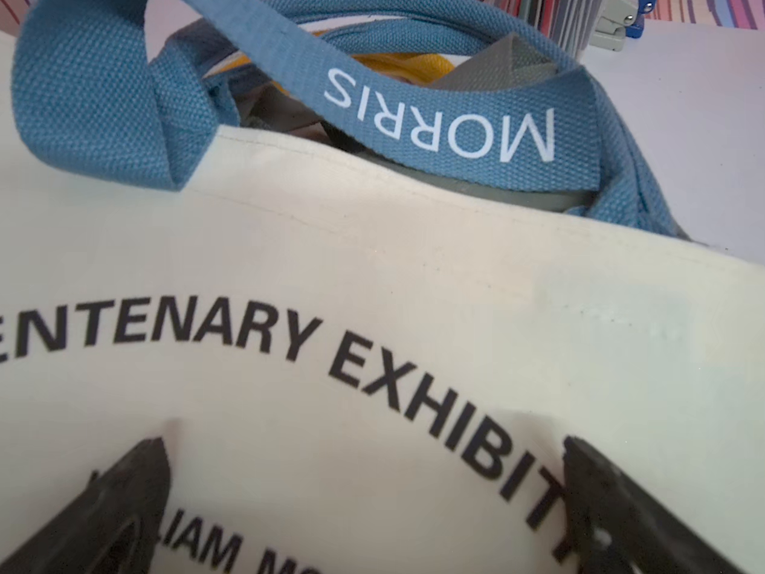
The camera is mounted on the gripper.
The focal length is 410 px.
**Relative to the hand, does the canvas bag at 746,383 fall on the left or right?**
Right

